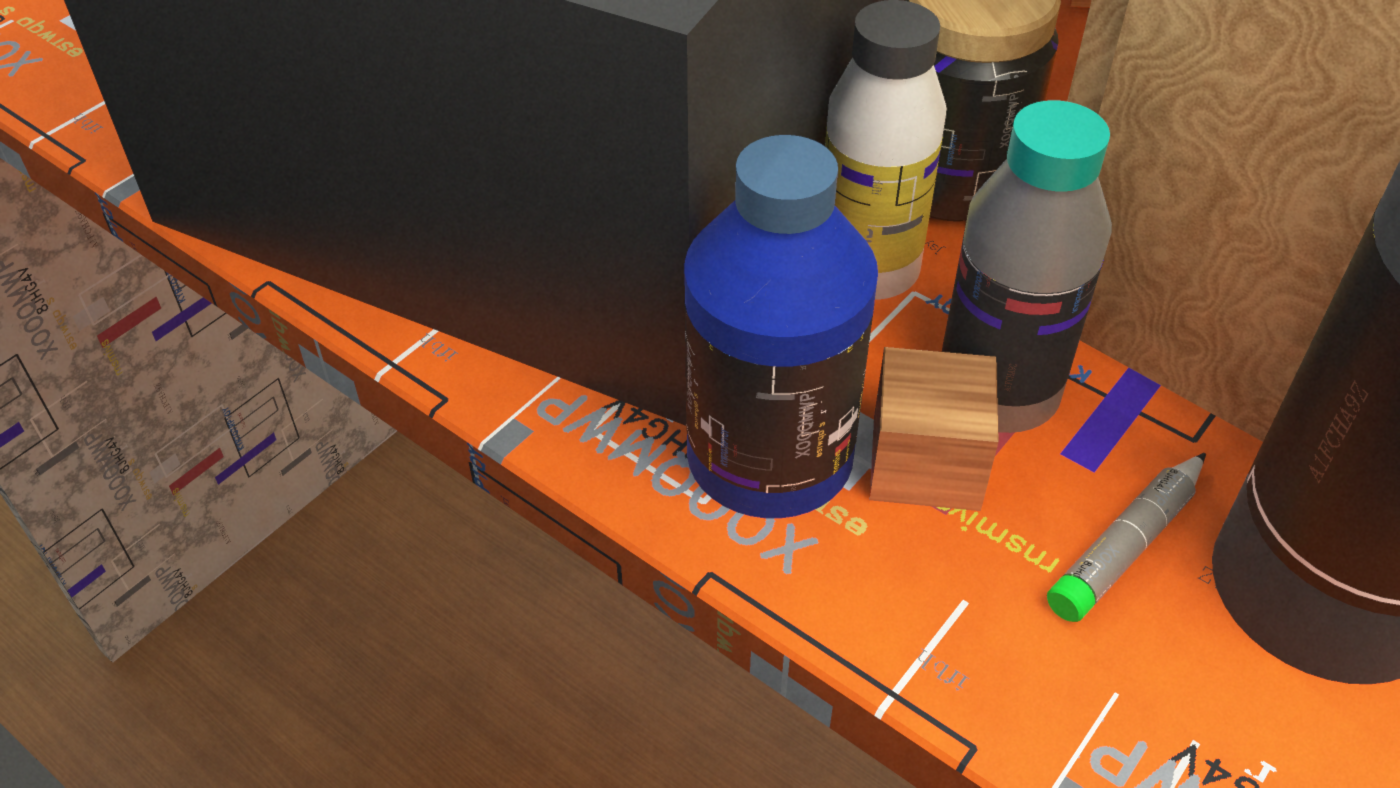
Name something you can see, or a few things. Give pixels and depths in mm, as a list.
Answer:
- cube (934, 429): 454 mm

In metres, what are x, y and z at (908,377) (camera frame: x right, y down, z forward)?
(0.072, -0.006, 0.469)

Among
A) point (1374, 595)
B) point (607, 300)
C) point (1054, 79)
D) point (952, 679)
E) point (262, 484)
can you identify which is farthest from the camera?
point (262, 484)

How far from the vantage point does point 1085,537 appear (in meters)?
0.472

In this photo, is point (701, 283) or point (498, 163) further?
point (498, 163)

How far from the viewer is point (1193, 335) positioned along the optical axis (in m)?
0.494

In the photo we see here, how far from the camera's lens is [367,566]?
4.853ft

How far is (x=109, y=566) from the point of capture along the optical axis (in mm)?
1330

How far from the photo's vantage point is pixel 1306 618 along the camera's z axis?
42.1cm

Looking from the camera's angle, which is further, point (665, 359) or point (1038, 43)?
point (1038, 43)

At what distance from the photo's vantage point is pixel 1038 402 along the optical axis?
49.3cm

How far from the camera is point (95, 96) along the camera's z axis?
2.110 ft

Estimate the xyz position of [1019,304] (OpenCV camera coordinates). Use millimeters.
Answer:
(107, -30, 455)

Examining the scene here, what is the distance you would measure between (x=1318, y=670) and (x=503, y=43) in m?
0.324

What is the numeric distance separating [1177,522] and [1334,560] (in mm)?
80

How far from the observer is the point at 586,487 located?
487 millimetres

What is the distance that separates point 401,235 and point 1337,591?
1.115ft

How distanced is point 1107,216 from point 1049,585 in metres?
0.125
